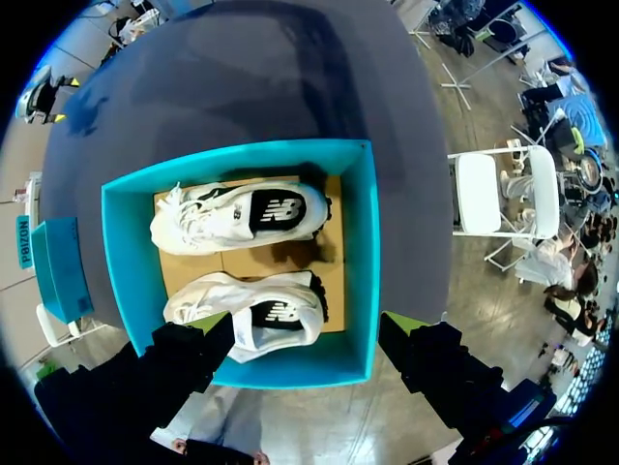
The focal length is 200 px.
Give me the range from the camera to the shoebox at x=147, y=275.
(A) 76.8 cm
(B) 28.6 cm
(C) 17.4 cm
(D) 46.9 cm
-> B
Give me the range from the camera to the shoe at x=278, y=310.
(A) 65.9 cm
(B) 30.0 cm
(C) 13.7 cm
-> B
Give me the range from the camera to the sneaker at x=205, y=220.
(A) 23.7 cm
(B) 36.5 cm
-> A
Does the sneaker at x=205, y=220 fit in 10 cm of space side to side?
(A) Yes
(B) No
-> A
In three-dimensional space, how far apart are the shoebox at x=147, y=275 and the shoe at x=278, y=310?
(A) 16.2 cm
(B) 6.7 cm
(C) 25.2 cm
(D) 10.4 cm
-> C
